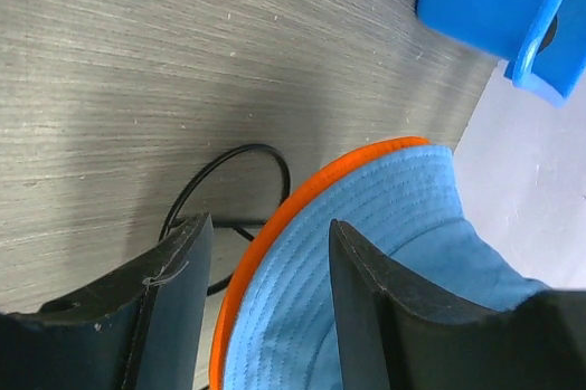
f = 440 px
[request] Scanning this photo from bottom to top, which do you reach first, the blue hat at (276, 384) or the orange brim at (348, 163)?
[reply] the blue hat
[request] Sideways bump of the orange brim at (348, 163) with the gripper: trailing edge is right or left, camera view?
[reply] left
